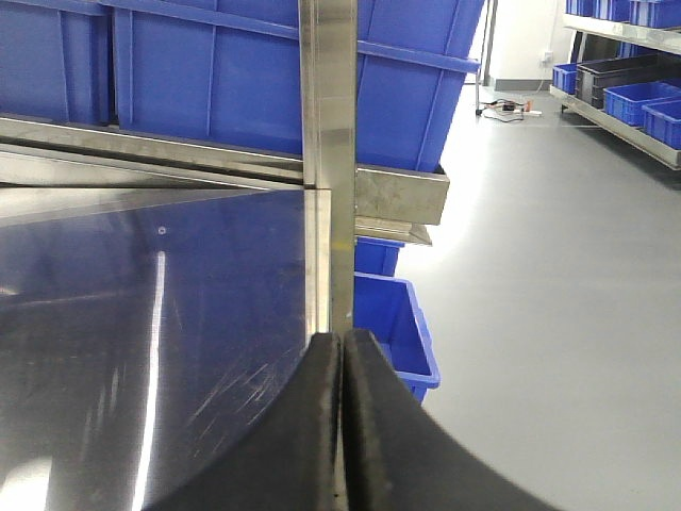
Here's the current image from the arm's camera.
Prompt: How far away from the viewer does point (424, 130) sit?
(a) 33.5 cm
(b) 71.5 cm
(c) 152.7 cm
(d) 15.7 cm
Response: (b)

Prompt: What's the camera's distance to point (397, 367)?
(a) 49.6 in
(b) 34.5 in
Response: (a)

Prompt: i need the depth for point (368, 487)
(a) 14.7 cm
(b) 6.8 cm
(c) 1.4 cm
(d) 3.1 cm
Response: (b)

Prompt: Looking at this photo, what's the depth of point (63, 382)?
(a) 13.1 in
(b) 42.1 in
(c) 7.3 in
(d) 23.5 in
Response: (a)

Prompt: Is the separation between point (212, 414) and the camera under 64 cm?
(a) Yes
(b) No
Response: (a)

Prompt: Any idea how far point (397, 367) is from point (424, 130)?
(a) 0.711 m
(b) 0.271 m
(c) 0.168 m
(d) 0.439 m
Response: (a)

